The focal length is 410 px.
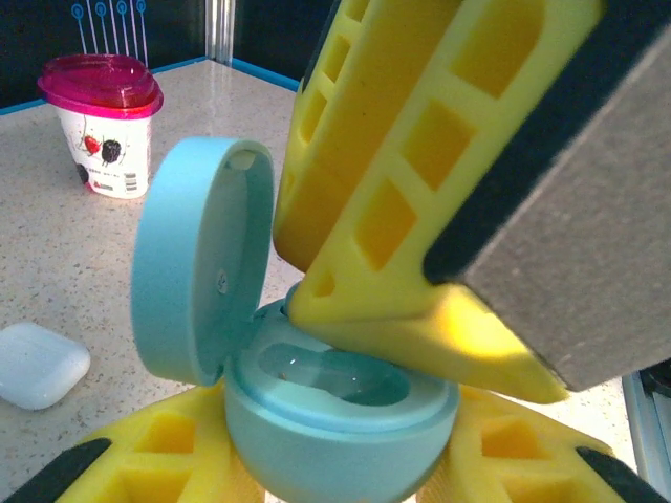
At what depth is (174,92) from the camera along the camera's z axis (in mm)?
612

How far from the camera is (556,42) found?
0.103 feet

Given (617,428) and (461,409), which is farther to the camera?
(617,428)

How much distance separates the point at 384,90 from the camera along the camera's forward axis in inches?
2.42

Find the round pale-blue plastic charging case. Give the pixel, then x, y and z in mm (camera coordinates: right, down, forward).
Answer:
[326,430], at (-1, 23, 53)

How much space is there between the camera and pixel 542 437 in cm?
6.2

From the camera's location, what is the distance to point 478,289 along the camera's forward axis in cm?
3.6

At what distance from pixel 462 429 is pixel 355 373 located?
1.9cm

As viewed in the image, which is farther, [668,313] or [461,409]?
[461,409]

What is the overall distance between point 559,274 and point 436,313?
0.012 m

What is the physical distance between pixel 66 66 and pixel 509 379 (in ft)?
1.377

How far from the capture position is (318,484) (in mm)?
54

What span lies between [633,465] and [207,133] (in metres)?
0.552

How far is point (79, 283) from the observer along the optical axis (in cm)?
31.3

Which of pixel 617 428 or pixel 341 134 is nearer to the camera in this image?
pixel 341 134

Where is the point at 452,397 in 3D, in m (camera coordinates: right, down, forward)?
(0.018, 0.023, 0.063)

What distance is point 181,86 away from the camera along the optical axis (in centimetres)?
63.4

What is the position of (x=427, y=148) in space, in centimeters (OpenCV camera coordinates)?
(1.0, -1.1, 4.5)
